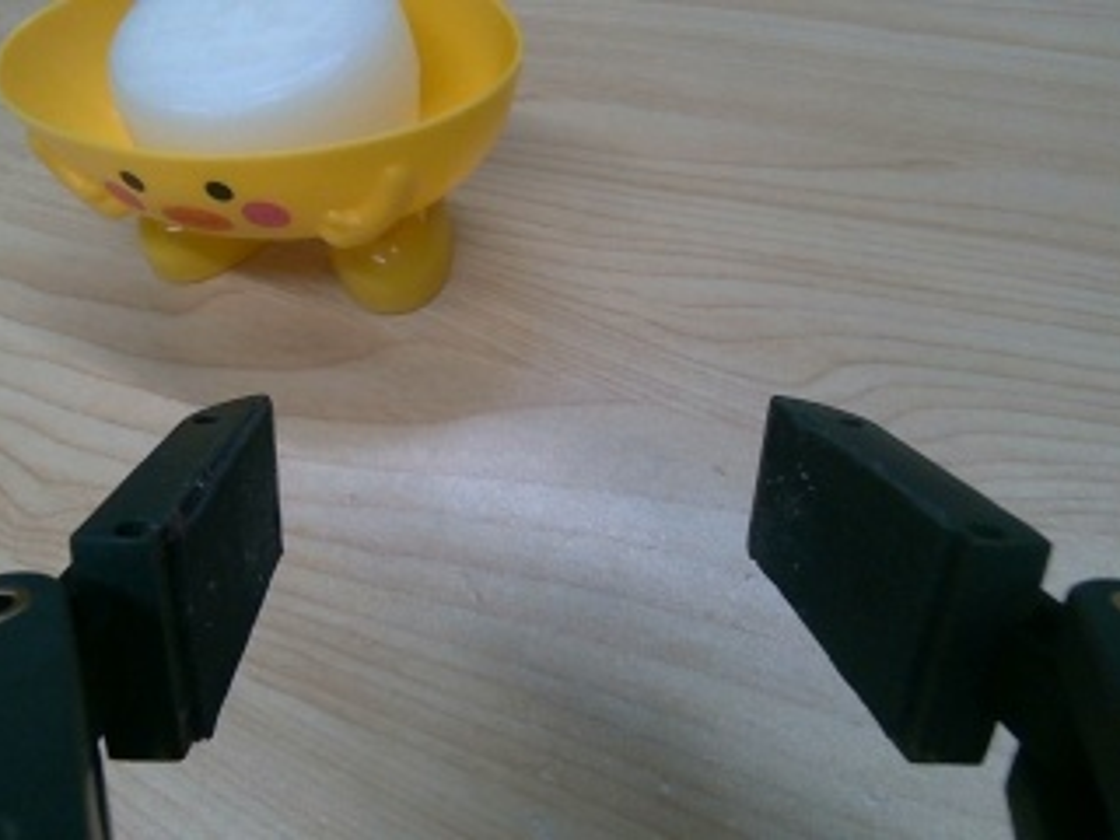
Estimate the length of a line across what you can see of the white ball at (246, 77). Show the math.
Physical size ≈ 6.3 cm
Opposite edges: (113, 77), (418, 77)
Apparent size = 418 − 113 = 305 px
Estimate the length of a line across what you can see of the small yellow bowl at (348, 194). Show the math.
Physical size ≈ 9.9 cm
Opposite edges: (40, 155), (484, 155)
Apparent size = 484 − 40 = 444 px
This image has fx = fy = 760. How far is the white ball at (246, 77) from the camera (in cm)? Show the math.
Depth = focal length × physical size / apparent size = 760 × 6.3 / 305 = 15.7 cm
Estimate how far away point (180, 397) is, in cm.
18.8
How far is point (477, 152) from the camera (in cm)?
15.8
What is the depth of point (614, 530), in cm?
15.4
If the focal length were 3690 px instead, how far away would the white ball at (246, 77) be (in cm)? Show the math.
Depth = focal length × physical size / apparent size = 3690 × 6.3 / 305 = 76.2 cm
